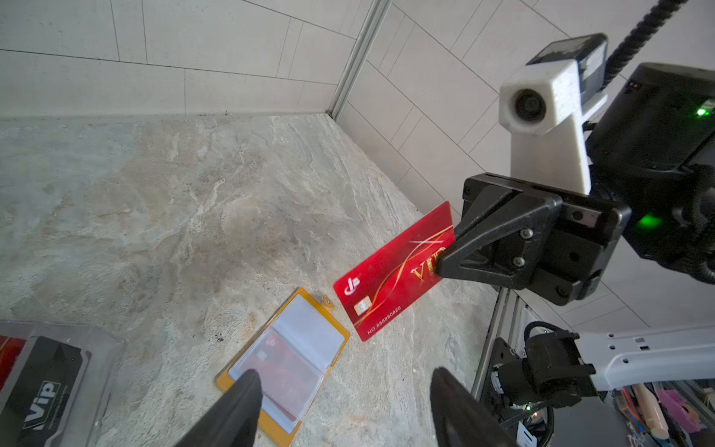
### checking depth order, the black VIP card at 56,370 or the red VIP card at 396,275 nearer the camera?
The red VIP card

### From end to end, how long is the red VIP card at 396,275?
0.086 meters

